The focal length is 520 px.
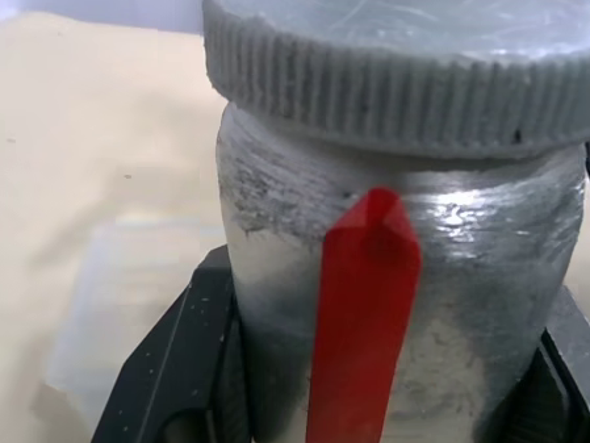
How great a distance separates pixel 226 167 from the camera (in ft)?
0.205

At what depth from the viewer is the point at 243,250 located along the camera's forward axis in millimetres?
63

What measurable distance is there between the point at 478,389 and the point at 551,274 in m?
0.017

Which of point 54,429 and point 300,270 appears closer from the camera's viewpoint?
point 300,270

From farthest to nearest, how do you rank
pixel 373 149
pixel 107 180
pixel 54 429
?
pixel 107 180, pixel 54 429, pixel 373 149

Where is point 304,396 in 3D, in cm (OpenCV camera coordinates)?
(0.1, 2.2, 6.6)

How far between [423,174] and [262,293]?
0.95 inches

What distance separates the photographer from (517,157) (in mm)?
52

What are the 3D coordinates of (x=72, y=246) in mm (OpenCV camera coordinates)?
(-143, 16, 342)

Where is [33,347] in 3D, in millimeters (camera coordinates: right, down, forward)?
(-131, 63, 266)

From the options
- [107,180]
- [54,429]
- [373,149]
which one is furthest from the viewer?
[107,180]

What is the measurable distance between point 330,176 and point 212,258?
31 mm

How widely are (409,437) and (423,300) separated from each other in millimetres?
21

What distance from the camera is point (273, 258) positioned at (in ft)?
0.198

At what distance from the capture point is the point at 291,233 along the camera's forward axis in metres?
0.058

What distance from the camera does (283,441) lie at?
0.238ft

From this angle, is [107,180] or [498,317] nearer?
[498,317]

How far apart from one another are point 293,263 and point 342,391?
0.016 meters

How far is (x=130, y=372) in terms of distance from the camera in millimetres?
64

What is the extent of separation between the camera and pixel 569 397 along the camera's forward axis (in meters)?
0.059

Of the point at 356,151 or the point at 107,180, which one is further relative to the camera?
the point at 107,180

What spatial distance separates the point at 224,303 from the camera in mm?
71
